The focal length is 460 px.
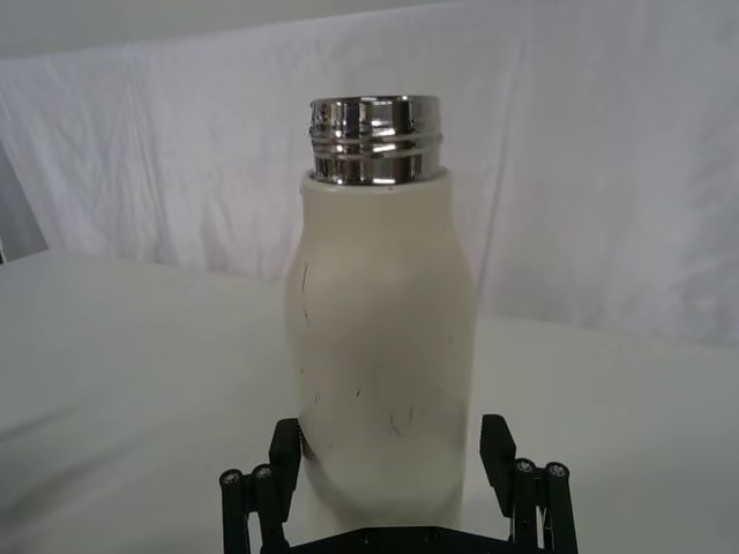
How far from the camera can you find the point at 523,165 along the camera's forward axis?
1.555 ft

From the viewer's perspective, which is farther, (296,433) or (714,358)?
(714,358)

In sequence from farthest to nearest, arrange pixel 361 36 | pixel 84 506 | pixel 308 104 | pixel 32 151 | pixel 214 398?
pixel 32 151, pixel 308 104, pixel 361 36, pixel 214 398, pixel 84 506

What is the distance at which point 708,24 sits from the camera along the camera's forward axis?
1.246 ft

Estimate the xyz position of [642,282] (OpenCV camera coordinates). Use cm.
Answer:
(28.1, -0.2, 47.0)

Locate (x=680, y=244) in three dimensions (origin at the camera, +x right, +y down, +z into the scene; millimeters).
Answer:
(303, -40, 444)

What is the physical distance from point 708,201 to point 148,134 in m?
0.71

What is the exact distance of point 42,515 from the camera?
278mm

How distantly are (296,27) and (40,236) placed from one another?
27.60 inches

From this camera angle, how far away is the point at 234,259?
693 mm

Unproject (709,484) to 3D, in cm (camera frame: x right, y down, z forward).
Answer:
(20.4, 12.2, 27.4)

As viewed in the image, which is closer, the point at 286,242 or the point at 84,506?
the point at 84,506

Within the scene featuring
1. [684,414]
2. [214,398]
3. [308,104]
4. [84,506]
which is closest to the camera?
[84,506]

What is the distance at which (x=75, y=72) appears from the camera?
68.5cm

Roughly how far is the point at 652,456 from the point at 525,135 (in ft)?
1.03

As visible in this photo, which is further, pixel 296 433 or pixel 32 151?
pixel 32 151

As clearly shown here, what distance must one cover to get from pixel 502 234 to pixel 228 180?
38.8cm

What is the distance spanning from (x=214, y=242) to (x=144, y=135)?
7.42 inches

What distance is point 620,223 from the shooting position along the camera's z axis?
458 millimetres

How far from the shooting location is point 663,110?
411 millimetres

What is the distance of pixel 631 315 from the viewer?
0.49 m

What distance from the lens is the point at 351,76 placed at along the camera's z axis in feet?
1.70

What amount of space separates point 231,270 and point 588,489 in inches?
22.53
